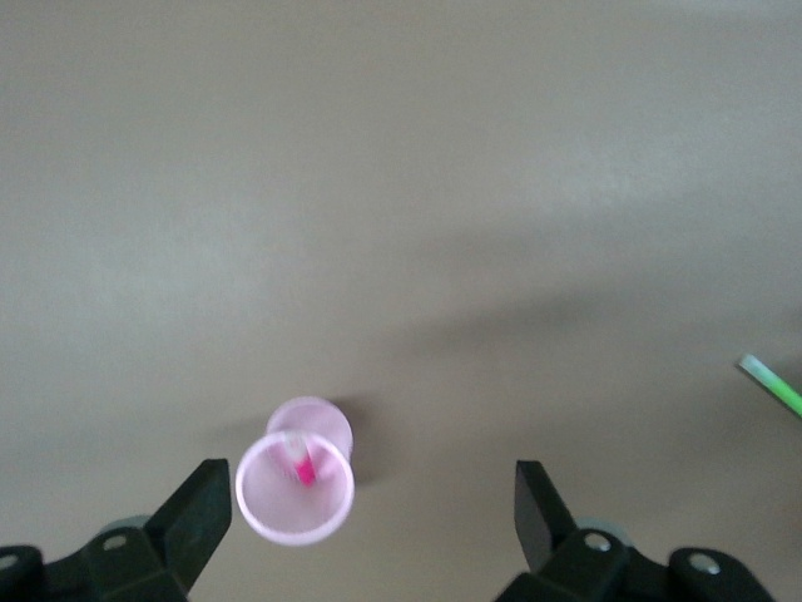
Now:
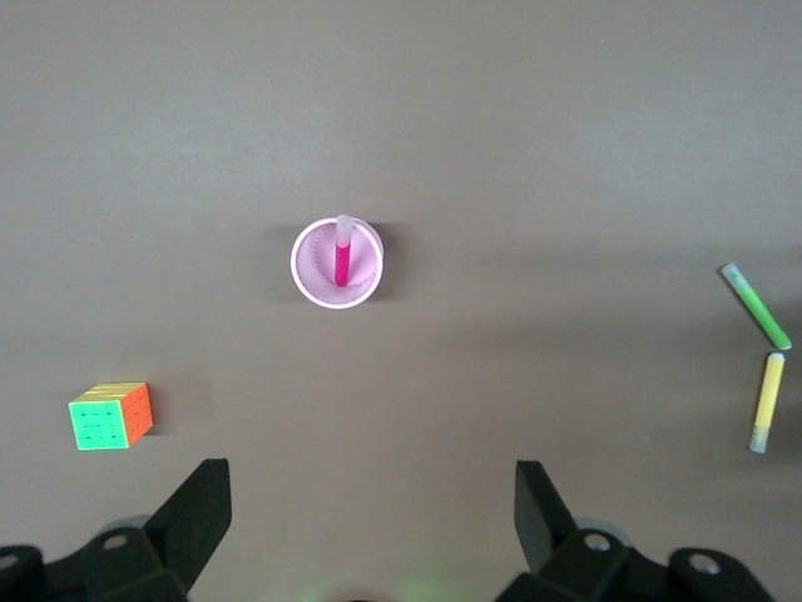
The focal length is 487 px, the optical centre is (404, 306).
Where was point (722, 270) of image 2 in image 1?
[741, 364]
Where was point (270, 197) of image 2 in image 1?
[203, 398]
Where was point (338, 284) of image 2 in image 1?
[306, 483]
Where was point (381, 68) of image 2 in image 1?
[306, 228]
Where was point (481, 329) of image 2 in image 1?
[486, 494]
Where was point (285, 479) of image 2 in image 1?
out of view
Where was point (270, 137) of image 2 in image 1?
[190, 330]
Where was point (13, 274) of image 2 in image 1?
out of view
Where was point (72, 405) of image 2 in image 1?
out of view
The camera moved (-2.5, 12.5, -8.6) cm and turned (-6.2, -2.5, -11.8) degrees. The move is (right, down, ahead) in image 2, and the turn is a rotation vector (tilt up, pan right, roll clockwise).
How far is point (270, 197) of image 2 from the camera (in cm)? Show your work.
In image 1: (203, 398)
Lens distortion: small
Without the rotation = (203, 398) rotated by (6.2, 2.5, 11.8) degrees = (220, 304)
Shift in y = 304 − 197 = 107 px
Pixels from centre = 304 − 306 = -2 px
Depth = (focal length × move down − pixels from centre × move ahead) / shift = (487 × 12.5 − (-2) × (-8.6)) / 107 = (6087.5 − 17.2) / 107 = 6070.3 / 107 = 56.7 cm
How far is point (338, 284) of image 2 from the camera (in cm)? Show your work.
In image 1: (306, 483)
Lens distortion: small
Without the rotation = (306, 483) rotated by (6.2, 2.5, 11.8) degrees = (303, 404)
Shift in y = 404 − 284 = 120 px
Pixels from centre = 404 − 306 = 98 px
Depth = (focal length × move down − pixels from centre × move ahead) / shift = (487 × 12.5 − 98 × (-8.6)) / 120 = (6087.5 − (-842.8)) / 120 = 6930.3 / 120 = 57.8 cm
